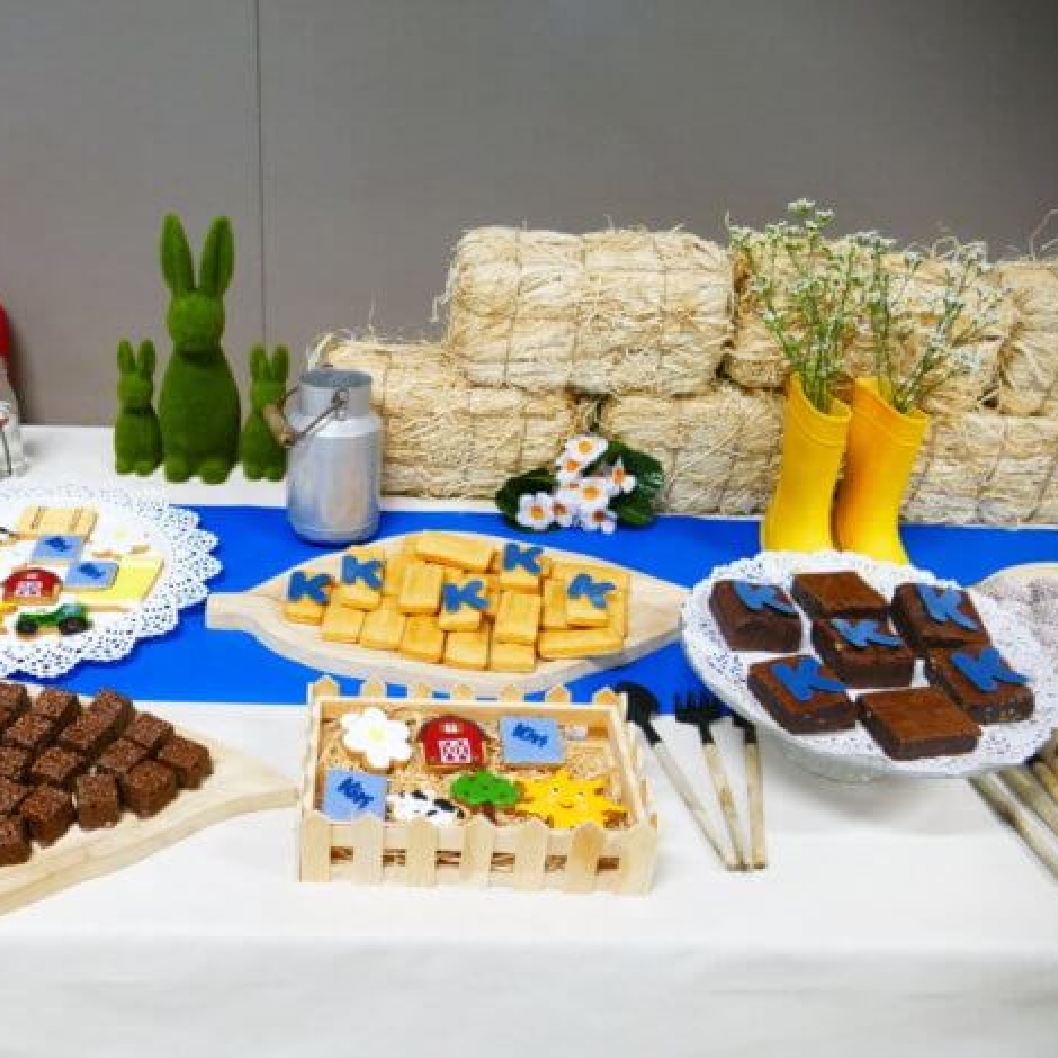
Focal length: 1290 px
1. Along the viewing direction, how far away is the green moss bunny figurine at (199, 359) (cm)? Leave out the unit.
140.3
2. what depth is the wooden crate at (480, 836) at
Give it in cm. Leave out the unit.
89.7
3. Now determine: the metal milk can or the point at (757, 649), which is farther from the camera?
metal milk can
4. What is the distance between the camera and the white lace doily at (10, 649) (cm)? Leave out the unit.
112.6
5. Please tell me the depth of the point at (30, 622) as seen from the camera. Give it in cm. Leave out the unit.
115.2
